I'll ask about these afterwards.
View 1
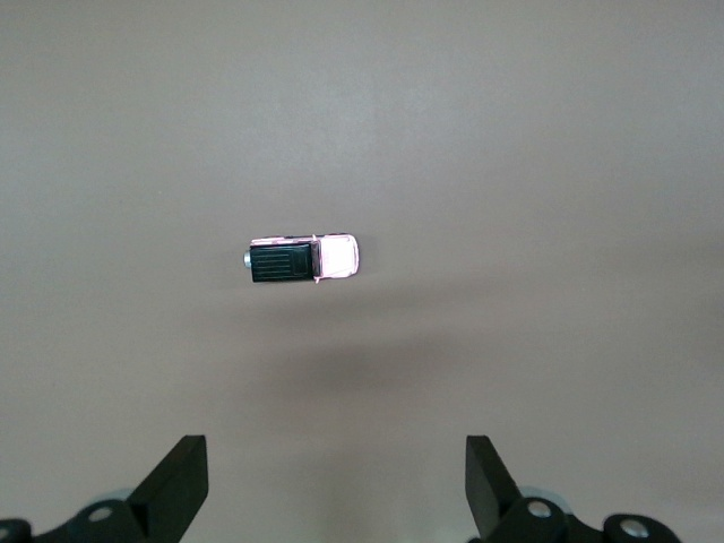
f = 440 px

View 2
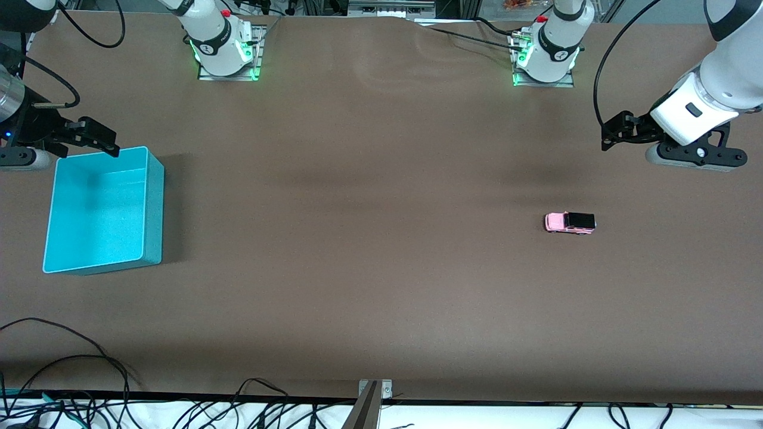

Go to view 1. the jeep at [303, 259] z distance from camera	49.4 centimeters
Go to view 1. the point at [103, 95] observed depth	50.3 centimeters
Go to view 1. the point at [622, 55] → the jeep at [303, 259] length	43.6 centimeters
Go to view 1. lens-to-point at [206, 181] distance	52.4 centimeters
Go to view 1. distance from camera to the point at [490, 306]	55.8 centimeters
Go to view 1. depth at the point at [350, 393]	57.9 centimeters
